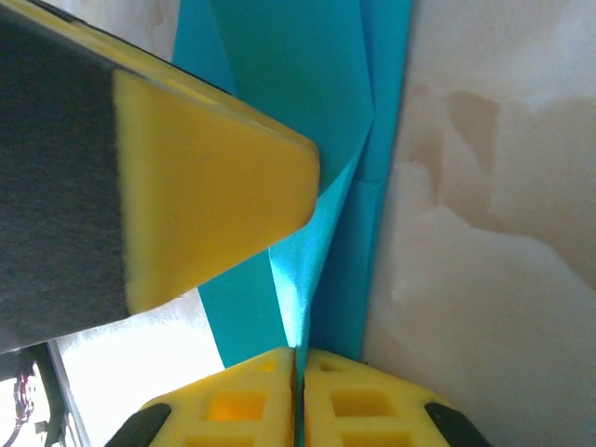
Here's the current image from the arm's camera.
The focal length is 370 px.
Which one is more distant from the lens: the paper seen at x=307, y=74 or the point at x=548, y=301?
The paper seen at x=307, y=74 sits farther back.
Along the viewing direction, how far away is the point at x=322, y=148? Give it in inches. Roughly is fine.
The camera is 3 inches from the point at x=322, y=148.
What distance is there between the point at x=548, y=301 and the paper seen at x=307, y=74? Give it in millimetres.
I'd say 66 millimetres.
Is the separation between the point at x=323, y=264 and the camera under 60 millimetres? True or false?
False.
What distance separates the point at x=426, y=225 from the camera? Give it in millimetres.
I'd say 73 millimetres.
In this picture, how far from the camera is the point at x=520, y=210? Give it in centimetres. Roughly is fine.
It's roughly 6 centimetres from the lens.
